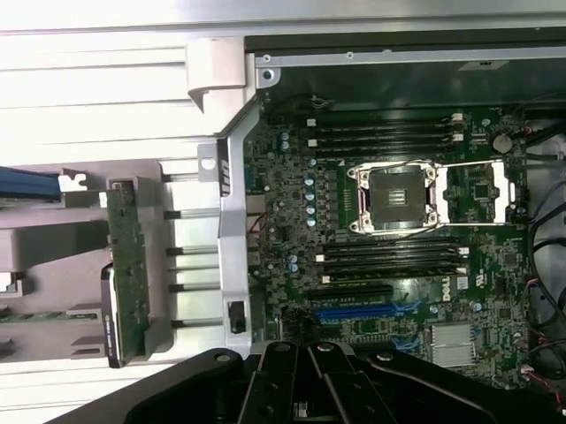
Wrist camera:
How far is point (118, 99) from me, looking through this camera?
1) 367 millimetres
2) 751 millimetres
1)
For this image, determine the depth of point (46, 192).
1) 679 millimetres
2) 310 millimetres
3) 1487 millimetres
2)
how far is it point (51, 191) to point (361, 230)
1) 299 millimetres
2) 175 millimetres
1)
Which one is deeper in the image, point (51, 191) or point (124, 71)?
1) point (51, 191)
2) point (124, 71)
2)
